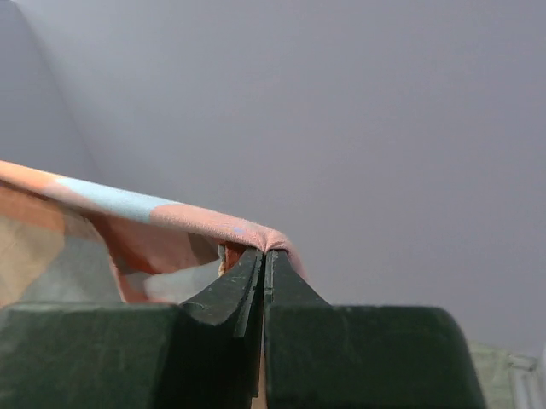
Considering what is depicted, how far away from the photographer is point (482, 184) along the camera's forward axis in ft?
1.986

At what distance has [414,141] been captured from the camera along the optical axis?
61.8 centimetres

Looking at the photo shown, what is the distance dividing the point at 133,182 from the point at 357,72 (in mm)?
730

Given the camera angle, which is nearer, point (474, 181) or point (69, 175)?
point (474, 181)

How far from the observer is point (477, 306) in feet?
2.435

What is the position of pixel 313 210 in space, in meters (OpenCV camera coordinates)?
(0.078, 0.019, 0.787)

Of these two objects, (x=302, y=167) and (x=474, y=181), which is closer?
(x=474, y=181)

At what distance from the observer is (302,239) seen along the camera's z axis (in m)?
0.848

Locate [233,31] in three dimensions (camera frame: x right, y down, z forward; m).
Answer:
(-0.092, -0.336, 0.656)

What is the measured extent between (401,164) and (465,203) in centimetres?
14.2

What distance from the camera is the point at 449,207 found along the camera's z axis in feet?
2.140

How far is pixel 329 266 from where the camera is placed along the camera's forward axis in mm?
857

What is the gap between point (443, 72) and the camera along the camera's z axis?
547 mm

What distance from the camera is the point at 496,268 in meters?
0.679

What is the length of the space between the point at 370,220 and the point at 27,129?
89.7 cm

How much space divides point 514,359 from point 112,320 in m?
0.938
